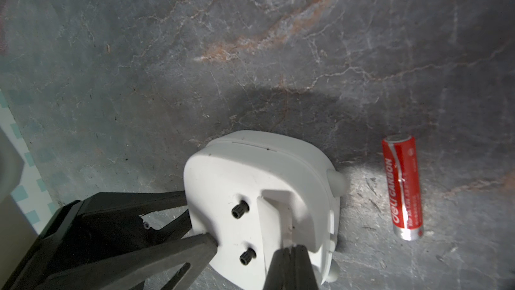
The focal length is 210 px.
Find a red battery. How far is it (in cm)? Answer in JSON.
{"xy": [399, 150], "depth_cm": 9.3}
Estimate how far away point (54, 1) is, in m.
0.204
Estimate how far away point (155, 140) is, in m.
0.200
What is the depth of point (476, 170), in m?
0.094
